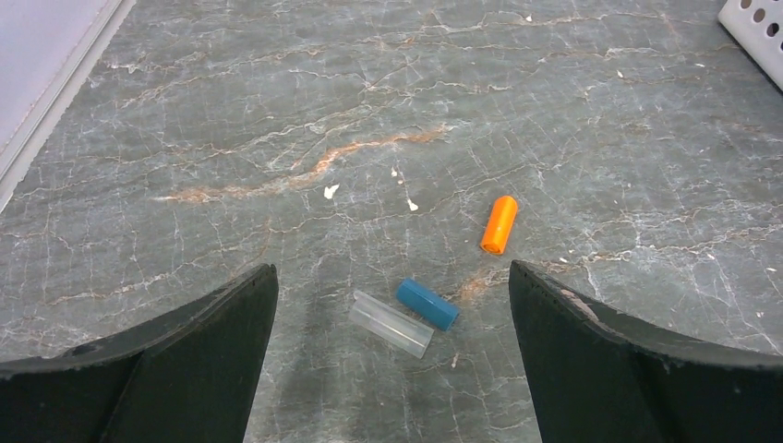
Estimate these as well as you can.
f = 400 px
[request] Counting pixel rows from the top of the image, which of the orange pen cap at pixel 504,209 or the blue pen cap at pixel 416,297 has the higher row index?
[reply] The blue pen cap
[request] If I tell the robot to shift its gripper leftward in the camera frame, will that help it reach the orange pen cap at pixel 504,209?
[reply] No
